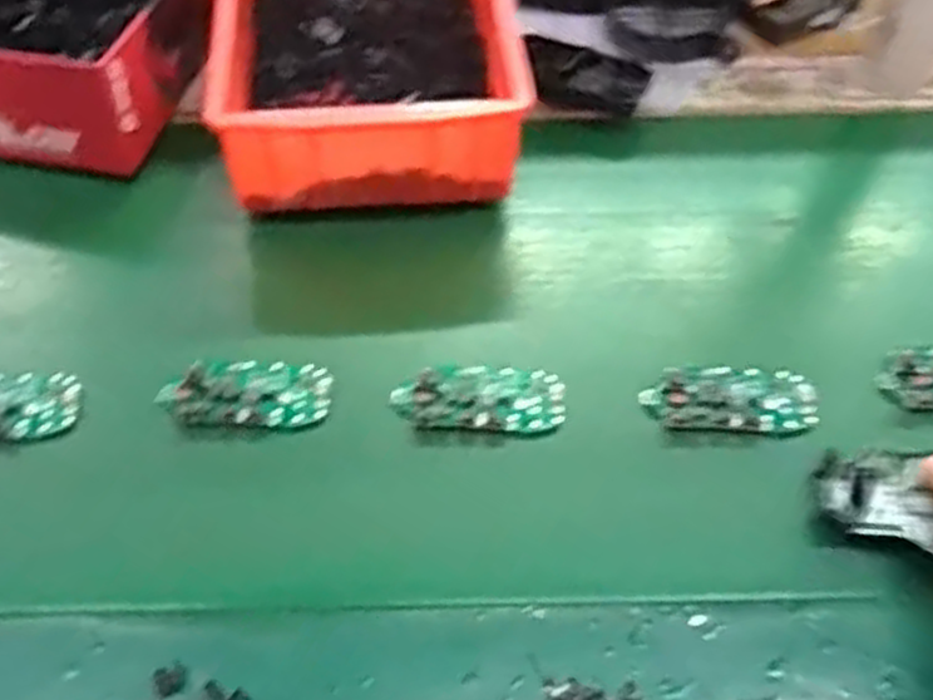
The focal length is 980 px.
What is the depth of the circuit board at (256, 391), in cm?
60.1
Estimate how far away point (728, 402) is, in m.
0.59
